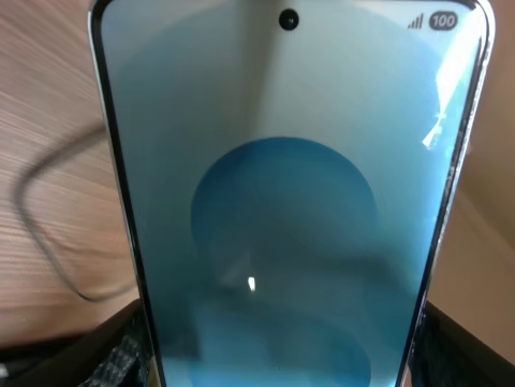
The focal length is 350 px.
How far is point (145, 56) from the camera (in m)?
0.064
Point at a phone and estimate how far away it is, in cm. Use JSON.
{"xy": [290, 105], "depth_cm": 6.6}
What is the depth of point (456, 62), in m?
0.063
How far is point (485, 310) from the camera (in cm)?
85.9
